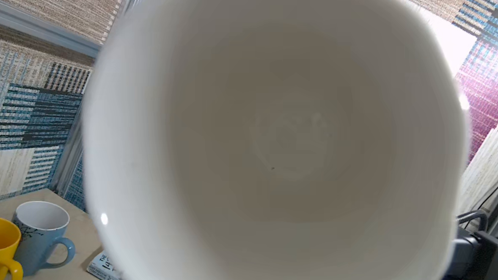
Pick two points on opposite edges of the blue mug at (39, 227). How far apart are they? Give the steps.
Physical size ~ 11.8 cm
Edges: (34, 201), (47, 268)
Size in the image = sqrt((47 - 34)**2 + (268 - 201)**2) = 68 px
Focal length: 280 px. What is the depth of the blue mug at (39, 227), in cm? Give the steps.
Depth = focal length * physical size / size in the image = 280 * 11.8 / 68 = 48.6 cm
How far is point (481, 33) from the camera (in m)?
0.63
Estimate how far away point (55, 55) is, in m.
0.63
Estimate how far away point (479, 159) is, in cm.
66.2
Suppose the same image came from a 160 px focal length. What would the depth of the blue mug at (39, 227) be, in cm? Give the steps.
Depth = focal length * physical size / size in the image = 160 * 11.8 / 68 = 27.8 cm
